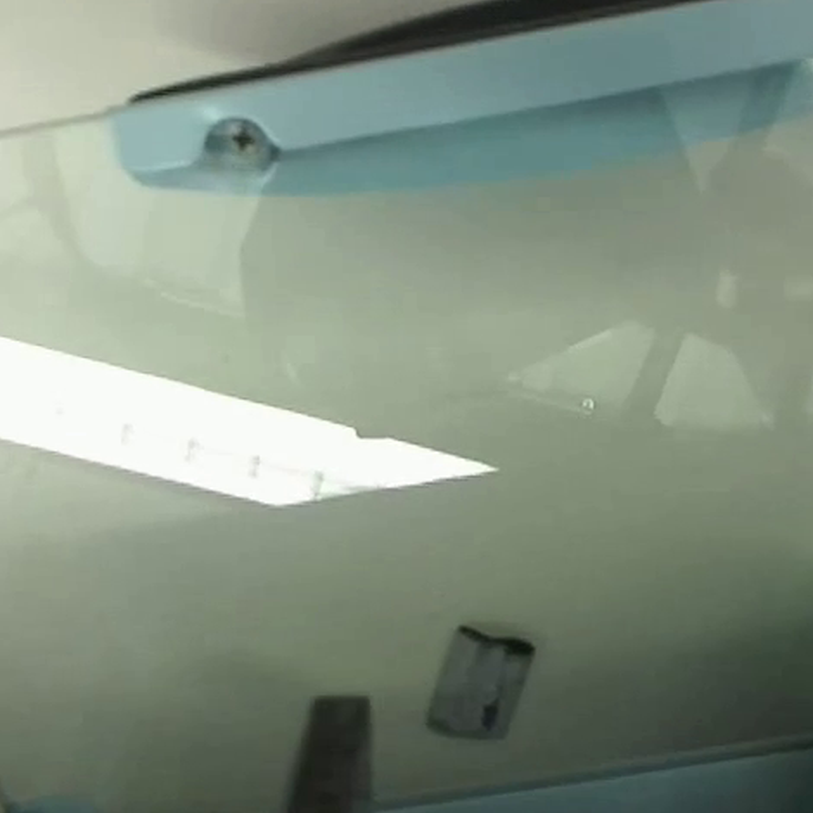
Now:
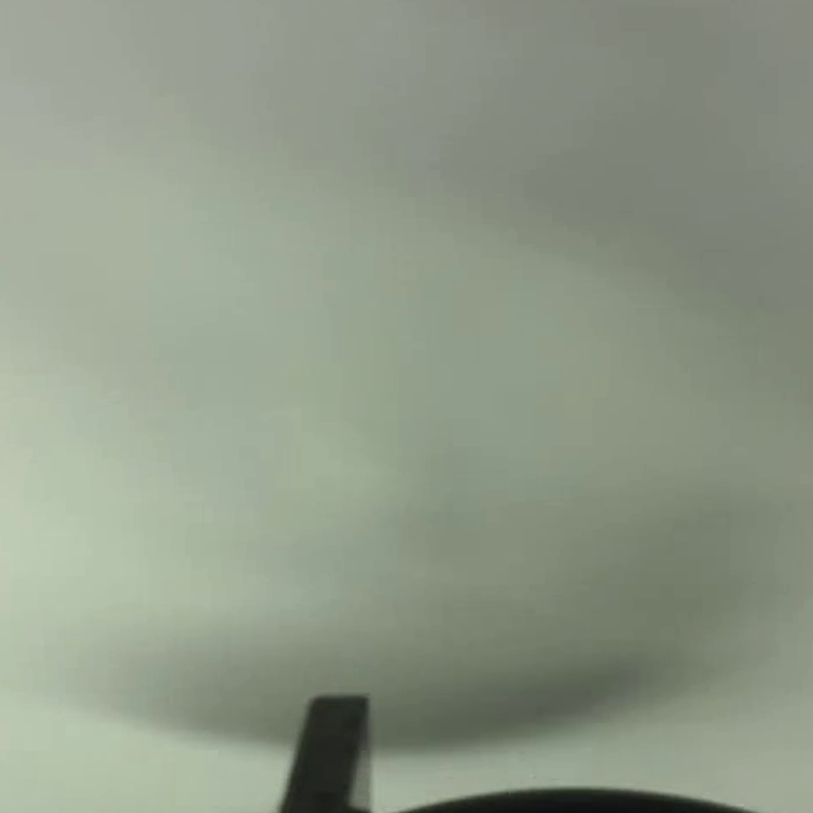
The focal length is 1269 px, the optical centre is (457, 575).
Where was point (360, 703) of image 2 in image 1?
on the gripper
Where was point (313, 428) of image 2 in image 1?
out of view
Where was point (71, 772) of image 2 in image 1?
[175, 50]
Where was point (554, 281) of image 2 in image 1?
out of view
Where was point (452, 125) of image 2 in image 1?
out of view
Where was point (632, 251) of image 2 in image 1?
out of view
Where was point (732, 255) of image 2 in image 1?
out of view
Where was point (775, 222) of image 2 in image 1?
out of view
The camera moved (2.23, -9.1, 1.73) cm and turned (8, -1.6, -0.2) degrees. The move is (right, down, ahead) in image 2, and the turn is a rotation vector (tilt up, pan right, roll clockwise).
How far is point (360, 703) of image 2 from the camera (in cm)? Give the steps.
Same point in image 1: it moves with the camera, so can't triangulate
Depth by eye ≈ 15.1 cm
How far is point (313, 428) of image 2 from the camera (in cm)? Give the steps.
Same point in image 1: out of view, so can't triangulate
Depth by eye ≈ 18.9 cm
